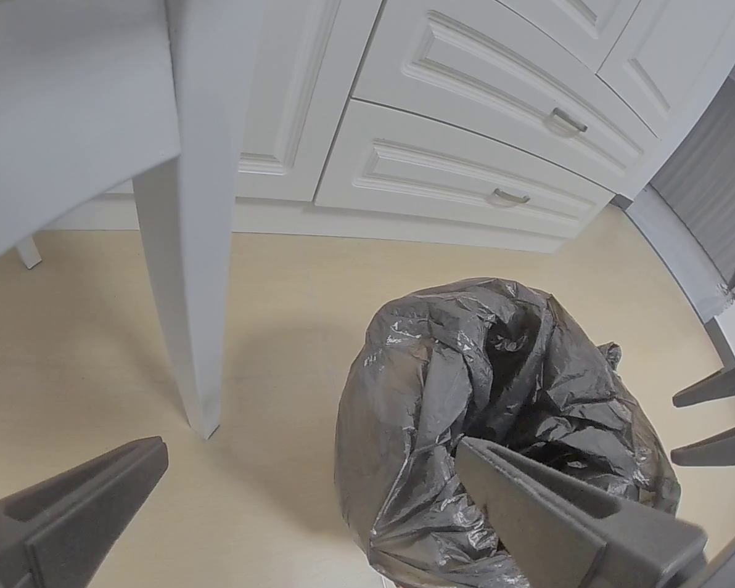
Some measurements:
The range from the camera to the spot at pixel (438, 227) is sixty-six centimetres.
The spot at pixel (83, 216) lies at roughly thirty-six centimetres from the camera.
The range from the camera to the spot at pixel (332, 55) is thirty-one centimetres.
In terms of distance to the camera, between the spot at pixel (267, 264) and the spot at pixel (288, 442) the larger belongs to the spot at pixel (267, 264).
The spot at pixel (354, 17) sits twenty-eight centimetres from the camera.
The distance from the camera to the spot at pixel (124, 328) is thirty-four centimetres.
